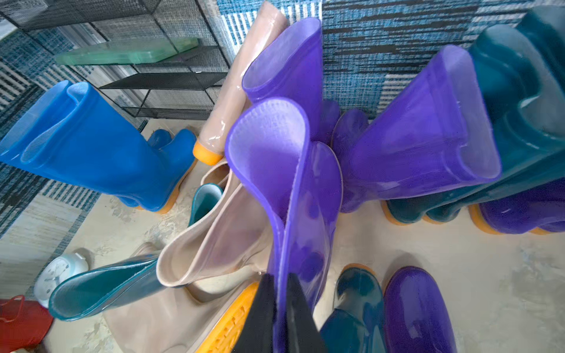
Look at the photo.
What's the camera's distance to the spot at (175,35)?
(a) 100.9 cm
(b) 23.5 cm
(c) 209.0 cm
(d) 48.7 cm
(d) 48.7 cm

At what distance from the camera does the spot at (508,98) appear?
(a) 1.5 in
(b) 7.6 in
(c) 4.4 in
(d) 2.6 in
(b) 7.6 in

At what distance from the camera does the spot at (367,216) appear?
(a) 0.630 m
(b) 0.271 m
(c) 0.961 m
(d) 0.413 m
(d) 0.413 m

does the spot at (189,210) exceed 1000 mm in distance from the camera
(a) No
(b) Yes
(a) No

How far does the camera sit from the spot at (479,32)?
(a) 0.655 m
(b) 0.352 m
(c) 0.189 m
(b) 0.352 m

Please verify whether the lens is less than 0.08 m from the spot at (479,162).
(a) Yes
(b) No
(b) No

